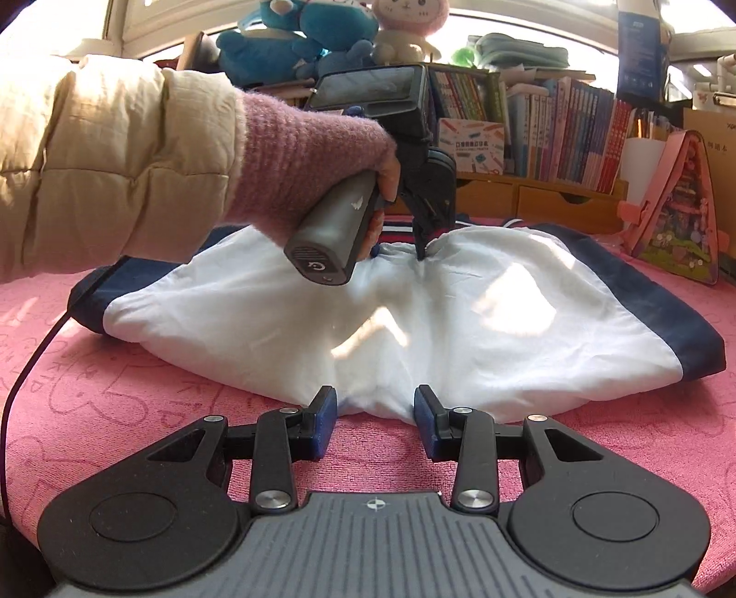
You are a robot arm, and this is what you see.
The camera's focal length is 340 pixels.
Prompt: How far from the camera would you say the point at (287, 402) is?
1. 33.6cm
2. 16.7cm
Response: 2.

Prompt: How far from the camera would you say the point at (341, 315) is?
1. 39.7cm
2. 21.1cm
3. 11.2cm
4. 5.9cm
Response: 2.

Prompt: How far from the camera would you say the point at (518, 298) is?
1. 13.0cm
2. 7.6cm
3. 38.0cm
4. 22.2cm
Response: 4.

